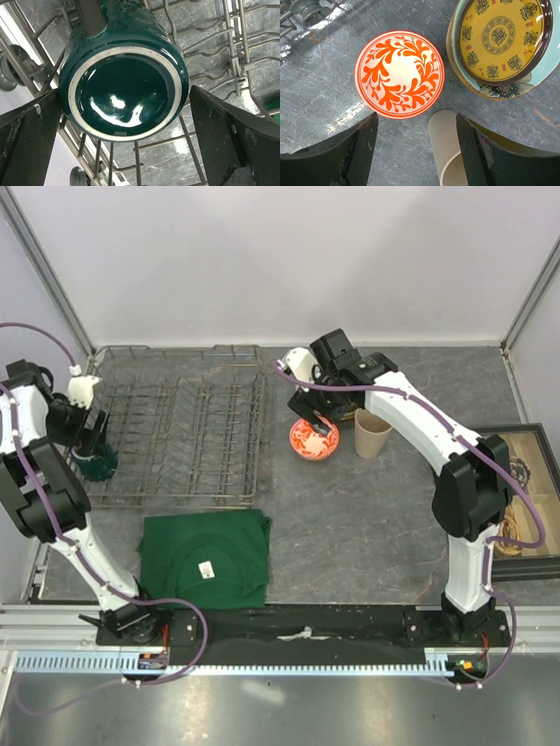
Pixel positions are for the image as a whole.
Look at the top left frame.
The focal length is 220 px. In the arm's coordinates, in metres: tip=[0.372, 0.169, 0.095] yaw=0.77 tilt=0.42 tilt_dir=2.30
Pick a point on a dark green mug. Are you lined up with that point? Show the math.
Dark green mug: at (123, 80)
Spot straight below the gripper: (126, 91)
Gap right in the image ≈ -0.002 m
Gap up in the image ≈ 0.017 m
Image right, in the arm's axes = (cos(yaw), sin(yaw)) = (cos(0.77), sin(0.77)) = (0.718, 0.696)
Image up, in the arm's axes = (-sin(yaw), cos(yaw)) = (-0.696, 0.718)
Move = gap right × image right + gap up × image up = -0.002 × (0.718, 0.696) + 0.017 × (-0.696, 0.718) = (-0.013, 0.011) m
Goal = tip + move = (0.372, 0.169) + (-0.013, 0.011) = (0.359, 0.180) m
Length of the move = √((-0.013)² + 0.011²) = 0.017 m
Lined up (within 0.02 m)? 0.017 < 0.02, so yes
